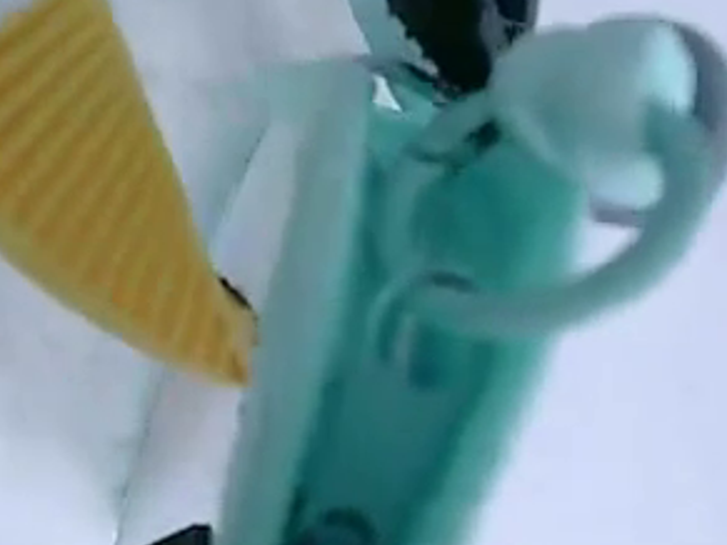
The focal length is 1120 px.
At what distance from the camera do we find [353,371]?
0.11 m

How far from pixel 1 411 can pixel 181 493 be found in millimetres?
52

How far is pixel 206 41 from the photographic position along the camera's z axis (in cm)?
27.3

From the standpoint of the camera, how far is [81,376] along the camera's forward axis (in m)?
0.28

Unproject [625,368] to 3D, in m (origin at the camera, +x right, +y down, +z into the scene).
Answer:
(0.083, 0.031, 0.360)

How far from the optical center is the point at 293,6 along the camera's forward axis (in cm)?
28.1

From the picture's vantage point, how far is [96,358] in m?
0.28

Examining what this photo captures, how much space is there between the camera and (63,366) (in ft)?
0.91

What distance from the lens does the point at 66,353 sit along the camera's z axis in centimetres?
27.7

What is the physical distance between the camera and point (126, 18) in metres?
0.26

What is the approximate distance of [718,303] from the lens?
37.0cm

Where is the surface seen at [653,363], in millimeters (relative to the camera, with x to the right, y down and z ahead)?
(92, 29, 365)

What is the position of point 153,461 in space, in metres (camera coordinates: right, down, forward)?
(-0.055, 0.049, 0.290)
